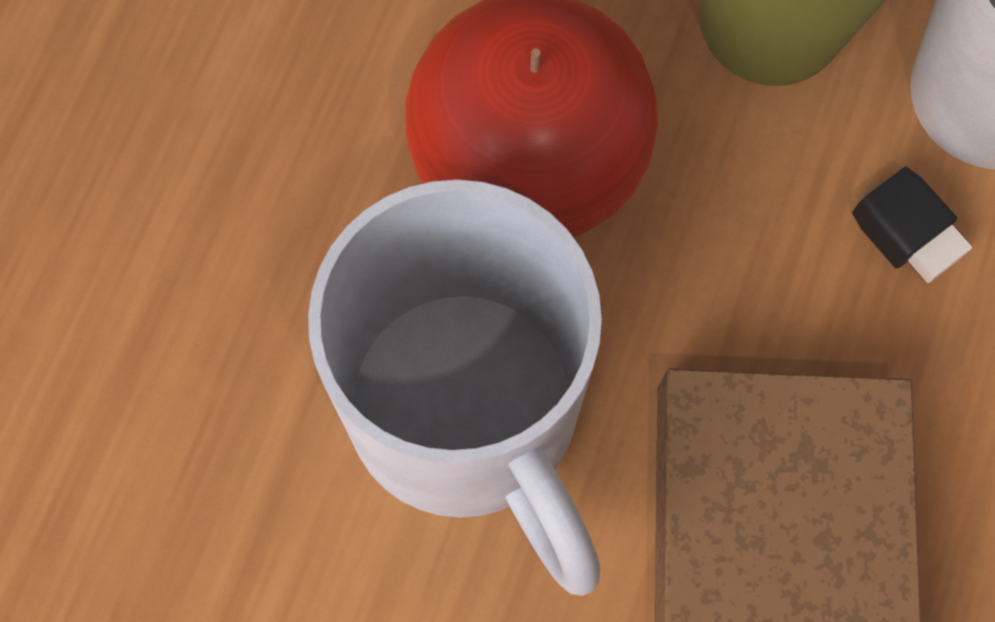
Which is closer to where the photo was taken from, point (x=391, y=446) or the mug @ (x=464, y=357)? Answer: Point (x=391, y=446).
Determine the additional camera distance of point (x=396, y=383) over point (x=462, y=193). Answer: Depth difference is 8.2 cm.
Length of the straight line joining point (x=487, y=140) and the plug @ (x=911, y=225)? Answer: Just about 14.3 cm.
